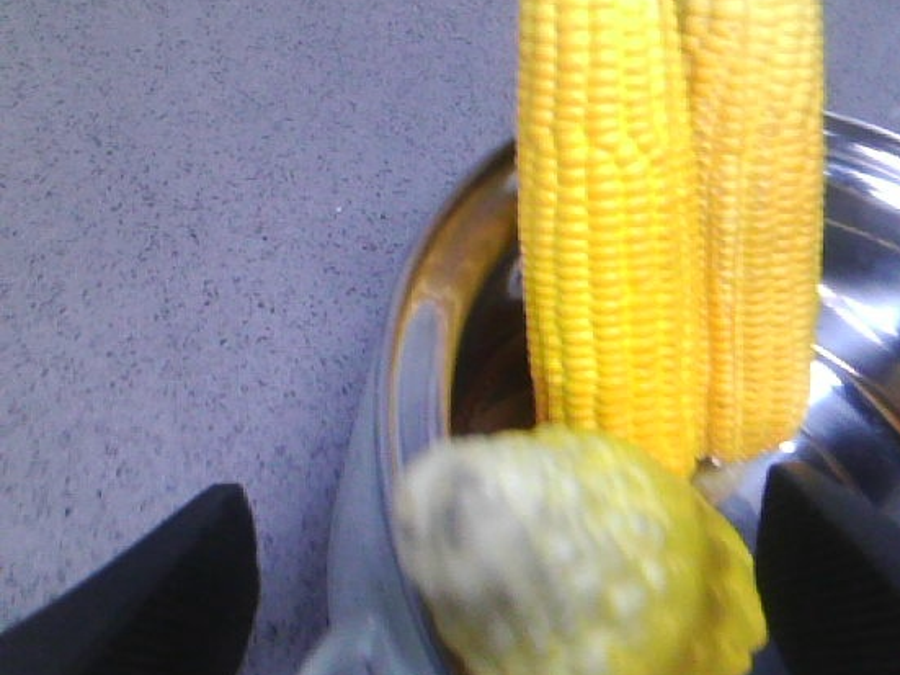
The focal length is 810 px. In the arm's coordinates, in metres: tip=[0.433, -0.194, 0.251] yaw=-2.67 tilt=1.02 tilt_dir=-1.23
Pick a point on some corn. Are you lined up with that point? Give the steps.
Corn: pixel (748, 18)
Where the gripper would land if lowered straight down: (509, 525)
Error right in the picture: about 0.061 m
Error up in the picture: about 0.137 m
Picture right, in the arm's axes = (cos(yaw), sin(yaw)) = (cos(-2.67), sin(-2.67)) = (-0.891, -0.454)
Picture up, in the arm's axes = (-sin(yaw), cos(yaw)) = (0.454, -0.891)
Move = error right * picture right + error up * picture up = 0.061 * (-0.891, -0.454) + 0.137 * (0.454, -0.891) = (0.008, -0.150) m
New position = tip + move = (0.433, -0.194) + (0.008, -0.150) = (0.441, -0.344) m
Distance to move = sqrt(0.008^2 + (-0.150)^2) = 0.150 m
Lined up (within 0.02 m)? 0.150 >= 0.02, so no
